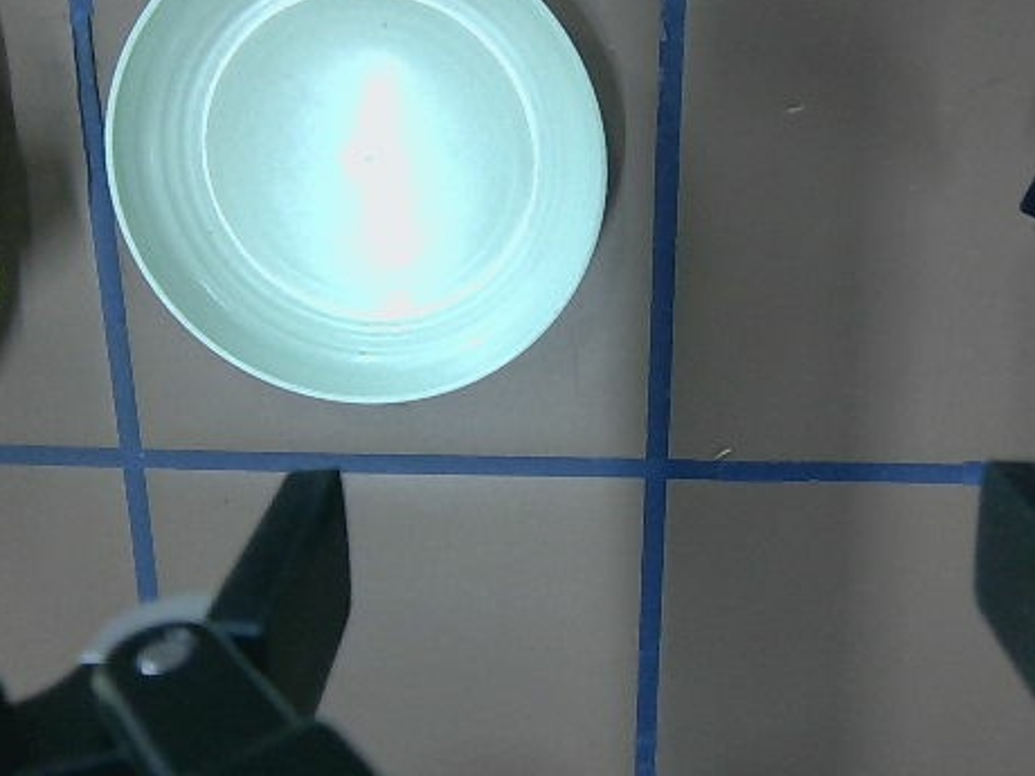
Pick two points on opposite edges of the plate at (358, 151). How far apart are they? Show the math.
Real span ≈ 19.6 cm
Edges: (106, 156), (604, 156)
Span in pixels = 604 − 106 = 498 px
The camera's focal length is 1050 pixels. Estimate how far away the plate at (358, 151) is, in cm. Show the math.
Distance from the camera = focal length × real span / span in pixels = 1050 × 19.6 / 498 = 41.3 cm
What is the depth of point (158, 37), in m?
0.403
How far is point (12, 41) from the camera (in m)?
0.427
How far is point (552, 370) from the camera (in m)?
0.462
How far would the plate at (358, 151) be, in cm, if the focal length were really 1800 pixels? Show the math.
Distance from the camera = focal length × real span / span in pixels = 1800 × 19.6 / 498 = 70.8 cm
